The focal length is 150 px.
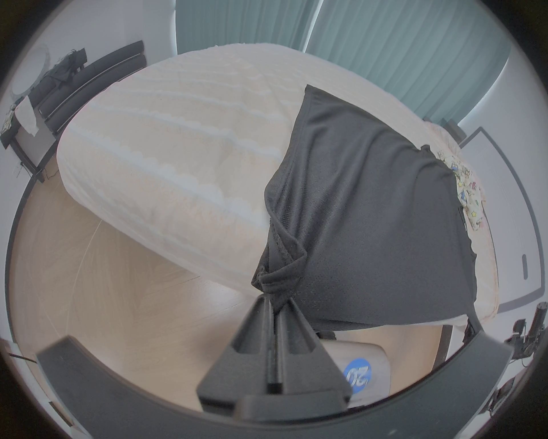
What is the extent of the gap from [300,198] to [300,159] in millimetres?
49

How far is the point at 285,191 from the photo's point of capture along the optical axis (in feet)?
0.444

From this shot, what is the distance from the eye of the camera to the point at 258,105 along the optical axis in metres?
0.204

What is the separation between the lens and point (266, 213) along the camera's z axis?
133 mm

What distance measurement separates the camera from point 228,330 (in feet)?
1.391

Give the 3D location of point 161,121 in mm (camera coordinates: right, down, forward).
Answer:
(-158, -139, 155)

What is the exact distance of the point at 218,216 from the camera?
126 millimetres

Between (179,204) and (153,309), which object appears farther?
(153,309)

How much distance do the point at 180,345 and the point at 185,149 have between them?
1.952ft

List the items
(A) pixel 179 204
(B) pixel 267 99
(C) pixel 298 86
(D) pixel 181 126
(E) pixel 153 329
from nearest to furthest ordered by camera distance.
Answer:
(A) pixel 179 204 < (D) pixel 181 126 < (B) pixel 267 99 < (C) pixel 298 86 < (E) pixel 153 329

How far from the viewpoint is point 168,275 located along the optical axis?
1.460 feet

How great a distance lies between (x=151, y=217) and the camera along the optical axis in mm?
133

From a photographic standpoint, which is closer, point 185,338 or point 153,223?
point 153,223

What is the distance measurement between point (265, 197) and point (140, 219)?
0.152 meters

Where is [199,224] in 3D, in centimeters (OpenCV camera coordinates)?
(-6.6, 0.4, 12.5)

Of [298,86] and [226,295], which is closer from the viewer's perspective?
[298,86]

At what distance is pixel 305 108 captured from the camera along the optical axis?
0.203m

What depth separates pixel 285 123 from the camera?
19.3 centimetres

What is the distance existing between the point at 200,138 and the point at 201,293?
482 millimetres

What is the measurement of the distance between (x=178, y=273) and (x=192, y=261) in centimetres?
38.8

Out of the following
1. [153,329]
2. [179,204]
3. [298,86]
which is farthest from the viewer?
[153,329]

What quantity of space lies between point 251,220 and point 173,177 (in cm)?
9.2

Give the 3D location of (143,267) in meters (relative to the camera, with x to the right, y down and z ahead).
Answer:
(-0.482, 0.176, 0.431)
